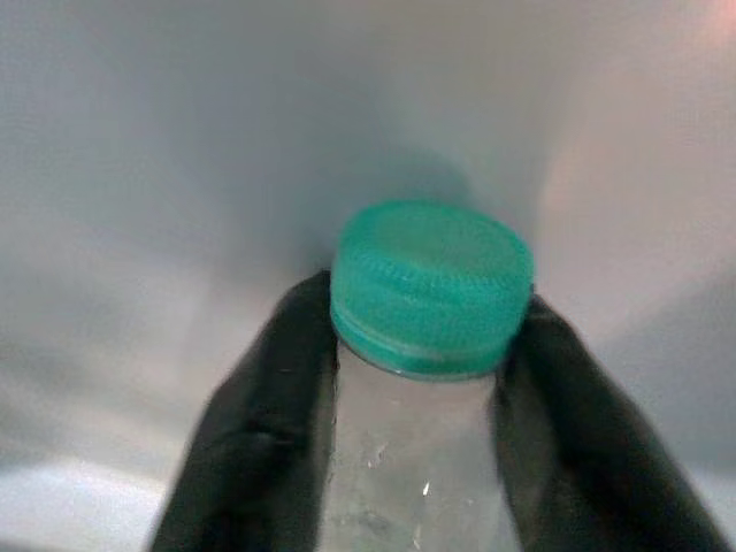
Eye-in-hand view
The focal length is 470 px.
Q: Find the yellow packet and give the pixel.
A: not in view
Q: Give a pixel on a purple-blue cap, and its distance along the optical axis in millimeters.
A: purple-blue cap not visible
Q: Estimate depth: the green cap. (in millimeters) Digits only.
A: 69
